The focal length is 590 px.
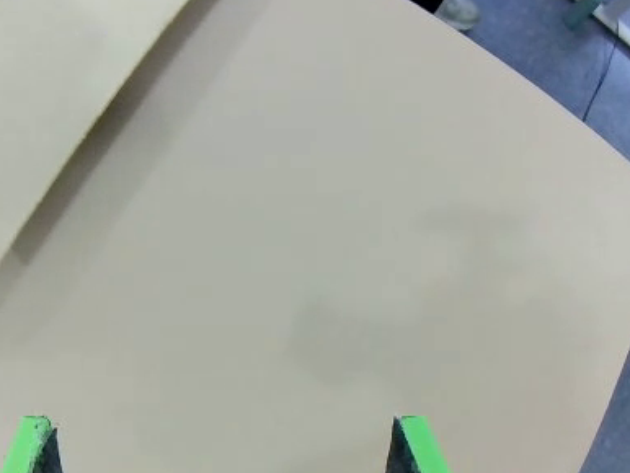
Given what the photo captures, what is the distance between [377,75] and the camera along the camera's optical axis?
46.1cm

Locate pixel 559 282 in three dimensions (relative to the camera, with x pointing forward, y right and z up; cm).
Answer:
(45.6, 20.0, -3.5)

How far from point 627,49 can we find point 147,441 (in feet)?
6.367

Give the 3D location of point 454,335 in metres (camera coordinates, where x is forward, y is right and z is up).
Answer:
(0.426, 0.104, -0.072)

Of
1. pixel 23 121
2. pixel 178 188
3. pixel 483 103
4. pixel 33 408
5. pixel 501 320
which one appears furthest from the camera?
pixel 483 103

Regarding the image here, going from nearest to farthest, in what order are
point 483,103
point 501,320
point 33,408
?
1. point 33,408
2. point 501,320
3. point 483,103

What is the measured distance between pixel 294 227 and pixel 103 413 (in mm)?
184

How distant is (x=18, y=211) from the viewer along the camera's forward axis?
32.5cm

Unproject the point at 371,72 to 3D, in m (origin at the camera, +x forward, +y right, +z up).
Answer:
(0.461, 0.046, 0.131)

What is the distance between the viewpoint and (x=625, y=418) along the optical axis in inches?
55.30

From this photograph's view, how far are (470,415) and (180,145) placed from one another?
0.288 m

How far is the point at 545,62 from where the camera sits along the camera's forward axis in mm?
1627

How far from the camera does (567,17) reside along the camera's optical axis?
5.489 ft

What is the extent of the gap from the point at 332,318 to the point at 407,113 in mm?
174

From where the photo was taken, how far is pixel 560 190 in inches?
18.79

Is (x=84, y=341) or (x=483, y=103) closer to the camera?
(x=84, y=341)

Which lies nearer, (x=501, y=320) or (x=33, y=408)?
(x=33, y=408)

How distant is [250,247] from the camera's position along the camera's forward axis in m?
0.407

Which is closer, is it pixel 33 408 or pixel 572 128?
pixel 33 408

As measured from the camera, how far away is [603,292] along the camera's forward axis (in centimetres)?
46.5

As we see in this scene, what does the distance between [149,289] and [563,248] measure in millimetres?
330

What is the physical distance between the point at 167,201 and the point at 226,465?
0.184 meters

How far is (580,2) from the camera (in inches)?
63.90
